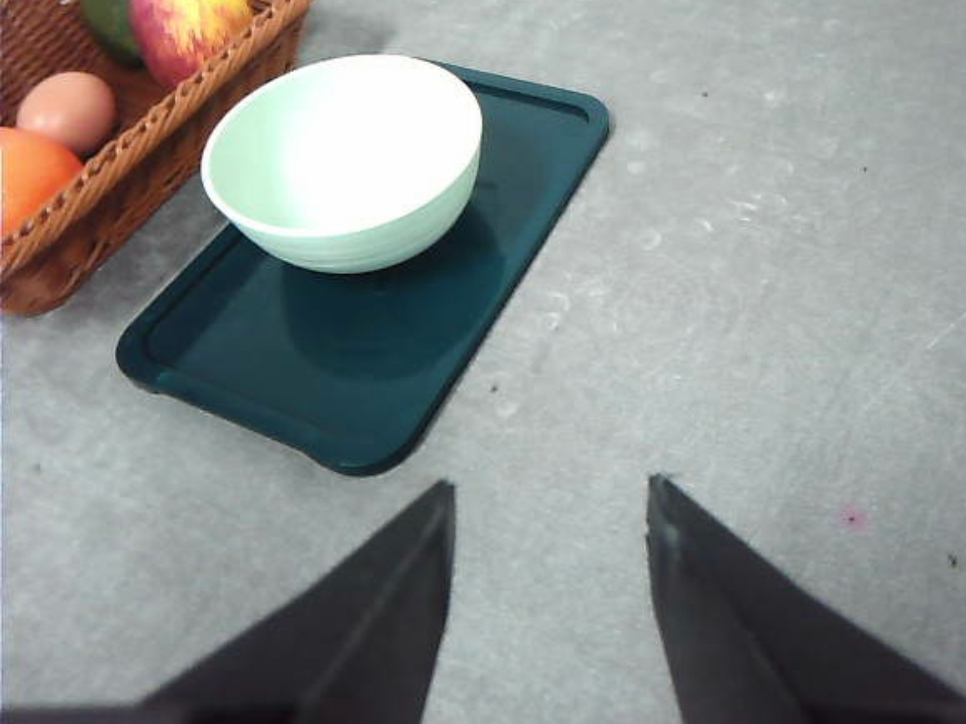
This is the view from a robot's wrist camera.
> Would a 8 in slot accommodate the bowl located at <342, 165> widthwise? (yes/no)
Yes.
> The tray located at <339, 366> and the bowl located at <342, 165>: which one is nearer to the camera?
The tray.
